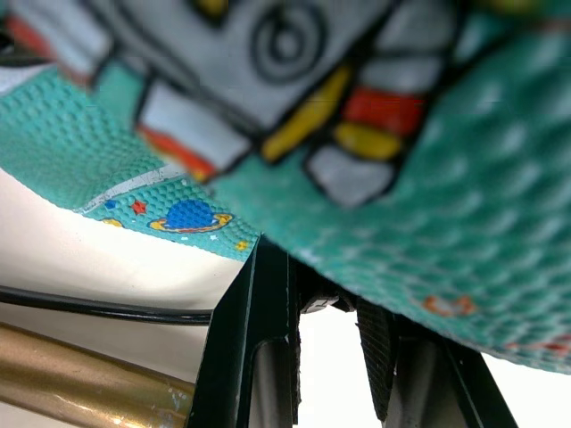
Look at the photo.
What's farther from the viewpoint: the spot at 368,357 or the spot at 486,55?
The spot at 368,357 is further away.

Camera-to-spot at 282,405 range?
6.5 centimeters, roughly.

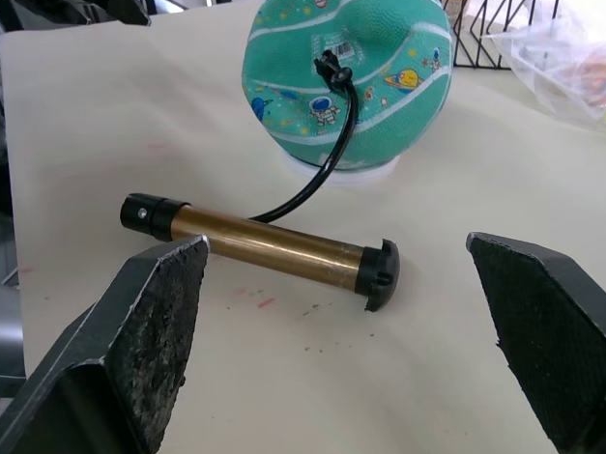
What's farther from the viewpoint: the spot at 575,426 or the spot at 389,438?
The spot at 389,438 is further away.

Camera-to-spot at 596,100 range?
40.3 centimeters, roughly.

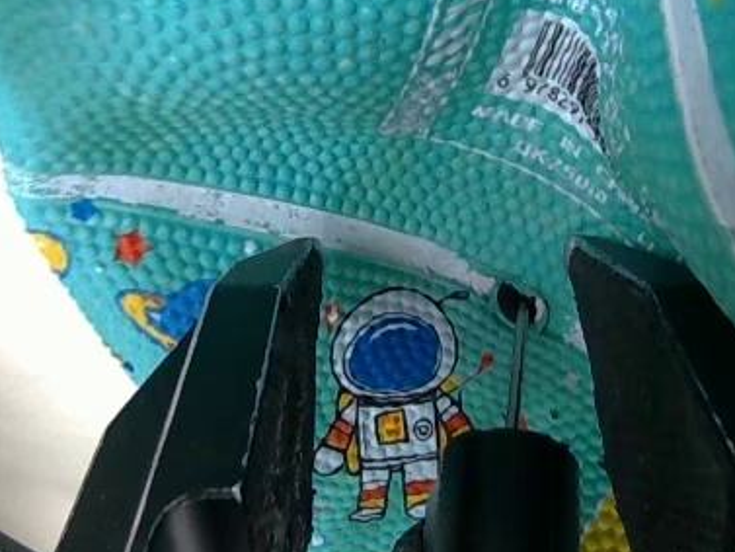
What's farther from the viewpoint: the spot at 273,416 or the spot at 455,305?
The spot at 455,305 is further away.

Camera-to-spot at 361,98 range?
9.9 centimeters, roughly.

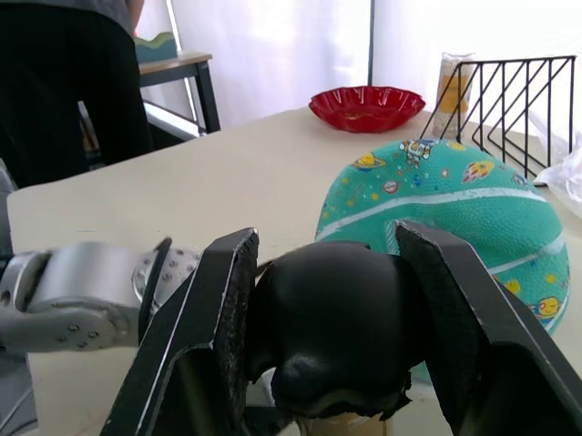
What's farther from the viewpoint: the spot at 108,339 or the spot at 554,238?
The spot at 108,339 is further away.

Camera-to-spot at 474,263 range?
6.8 centimeters, roughly.

